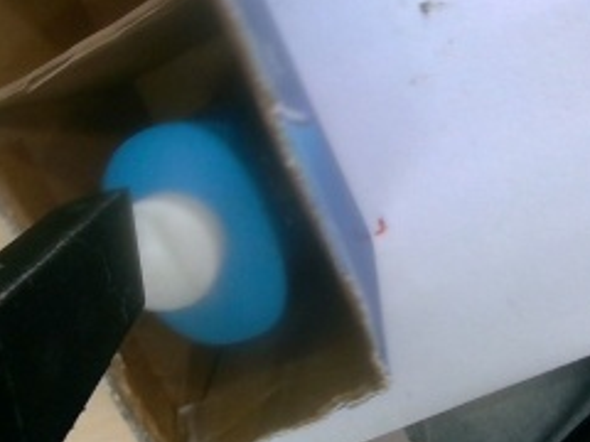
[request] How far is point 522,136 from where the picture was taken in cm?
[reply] Roughly 31.9 centimetres
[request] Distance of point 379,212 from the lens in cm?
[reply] Roughly 34.0 centimetres
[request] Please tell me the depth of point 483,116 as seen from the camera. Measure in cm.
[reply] Roughly 31.7 centimetres
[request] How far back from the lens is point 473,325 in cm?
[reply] Roughly 35.7 centimetres
